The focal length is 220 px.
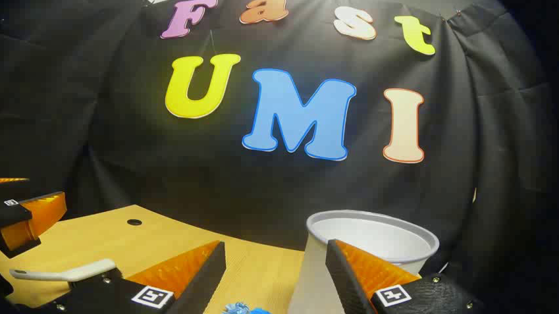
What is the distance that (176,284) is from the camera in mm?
77

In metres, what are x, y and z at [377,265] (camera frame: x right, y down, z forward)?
(0.055, 0.067, 0.097)

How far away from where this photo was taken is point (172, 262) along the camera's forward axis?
0.320ft

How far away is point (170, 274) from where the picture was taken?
0.084 meters

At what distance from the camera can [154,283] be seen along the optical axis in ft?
0.238

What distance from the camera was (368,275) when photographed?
0.089 metres

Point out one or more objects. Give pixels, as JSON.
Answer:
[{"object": "white round garbage bin", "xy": [322, 282]}]

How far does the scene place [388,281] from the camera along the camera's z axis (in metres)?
0.079

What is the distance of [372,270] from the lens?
9.3 centimetres

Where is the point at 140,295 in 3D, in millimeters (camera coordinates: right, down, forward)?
(-55, 60, 53)

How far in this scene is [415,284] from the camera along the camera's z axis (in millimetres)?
64
